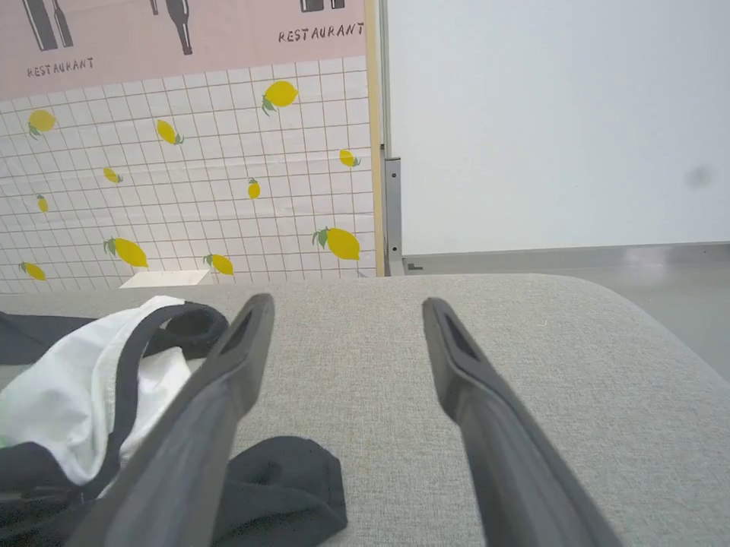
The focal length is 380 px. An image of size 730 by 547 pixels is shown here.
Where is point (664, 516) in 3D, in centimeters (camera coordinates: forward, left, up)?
(21.1, -16.4, -13.4)

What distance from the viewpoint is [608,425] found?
264mm

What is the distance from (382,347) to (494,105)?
78.2cm

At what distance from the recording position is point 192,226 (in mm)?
892

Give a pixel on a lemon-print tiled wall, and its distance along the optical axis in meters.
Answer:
(191,189), 0.848 meters

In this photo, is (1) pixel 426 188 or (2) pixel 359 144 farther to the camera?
(1) pixel 426 188

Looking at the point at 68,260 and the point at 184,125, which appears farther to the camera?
the point at 68,260

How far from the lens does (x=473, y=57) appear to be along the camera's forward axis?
0.848 meters

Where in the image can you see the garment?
(61, 394)

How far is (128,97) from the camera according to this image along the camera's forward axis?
75.4cm

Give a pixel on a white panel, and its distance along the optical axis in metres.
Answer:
(570, 113), 0.902 metres

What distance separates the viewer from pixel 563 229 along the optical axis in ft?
3.415

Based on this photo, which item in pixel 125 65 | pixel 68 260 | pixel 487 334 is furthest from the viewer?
pixel 68 260

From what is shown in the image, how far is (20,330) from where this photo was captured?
1.159 ft

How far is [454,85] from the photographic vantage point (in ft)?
2.875

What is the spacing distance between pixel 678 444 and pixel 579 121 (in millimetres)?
861

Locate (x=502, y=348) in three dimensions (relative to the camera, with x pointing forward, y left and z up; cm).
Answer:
(33.0, -11.6, -6.4)

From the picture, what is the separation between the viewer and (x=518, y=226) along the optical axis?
3.407 ft

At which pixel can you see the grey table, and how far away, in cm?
[531,365], 31.4 cm

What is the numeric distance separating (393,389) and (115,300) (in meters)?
0.346

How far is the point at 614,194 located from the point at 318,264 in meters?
0.772
